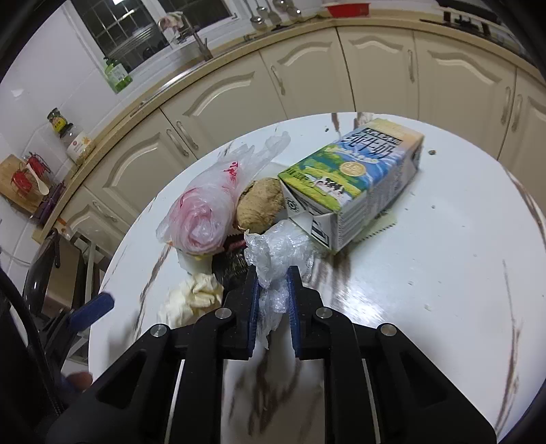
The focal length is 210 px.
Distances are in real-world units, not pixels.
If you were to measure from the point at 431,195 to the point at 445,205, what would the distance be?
0.015 meters

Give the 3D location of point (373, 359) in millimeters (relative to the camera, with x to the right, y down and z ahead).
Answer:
(38, 52, 60)

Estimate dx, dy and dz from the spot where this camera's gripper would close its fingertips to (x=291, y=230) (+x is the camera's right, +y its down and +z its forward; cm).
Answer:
(1.3, -3.0, 1.3)

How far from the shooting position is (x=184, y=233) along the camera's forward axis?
13.5 centimetres

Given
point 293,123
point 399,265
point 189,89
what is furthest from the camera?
point 189,89

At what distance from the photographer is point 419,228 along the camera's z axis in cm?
12.7

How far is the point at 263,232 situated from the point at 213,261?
0.045 meters

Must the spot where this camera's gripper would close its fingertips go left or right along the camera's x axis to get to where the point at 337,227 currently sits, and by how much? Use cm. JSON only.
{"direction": "right", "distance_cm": 3.4}

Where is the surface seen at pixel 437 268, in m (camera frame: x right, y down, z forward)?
(0.111, 0.031, 0.106)

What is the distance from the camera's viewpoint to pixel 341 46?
71.5cm

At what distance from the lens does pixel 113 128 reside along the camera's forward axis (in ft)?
2.894

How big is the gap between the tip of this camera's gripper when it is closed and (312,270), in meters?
0.031

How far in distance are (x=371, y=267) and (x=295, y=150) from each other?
0.151 m

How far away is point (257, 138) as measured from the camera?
10.66 inches

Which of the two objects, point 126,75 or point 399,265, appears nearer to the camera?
point 399,265

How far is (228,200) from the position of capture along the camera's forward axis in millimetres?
148

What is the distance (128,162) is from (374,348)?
86.4 cm

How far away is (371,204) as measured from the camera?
0.119 m

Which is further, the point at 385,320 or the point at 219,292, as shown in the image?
the point at 219,292

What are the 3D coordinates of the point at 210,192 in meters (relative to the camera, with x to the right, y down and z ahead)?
(-0.043, -0.020, 0.145)

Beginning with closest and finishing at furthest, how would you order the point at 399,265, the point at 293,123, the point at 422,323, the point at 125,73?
1. the point at 422,323
2. the point at 399,265
3. the point at 293,123
4. the point at 125,73

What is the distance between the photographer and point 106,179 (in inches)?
24.62

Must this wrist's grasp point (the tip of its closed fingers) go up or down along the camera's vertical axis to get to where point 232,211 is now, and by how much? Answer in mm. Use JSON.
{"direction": "up", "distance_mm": 43}

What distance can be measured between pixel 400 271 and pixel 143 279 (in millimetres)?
251

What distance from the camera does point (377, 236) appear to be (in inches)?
5.42

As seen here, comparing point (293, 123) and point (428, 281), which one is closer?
point (428, 281)

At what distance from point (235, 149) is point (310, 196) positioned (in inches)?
7.86
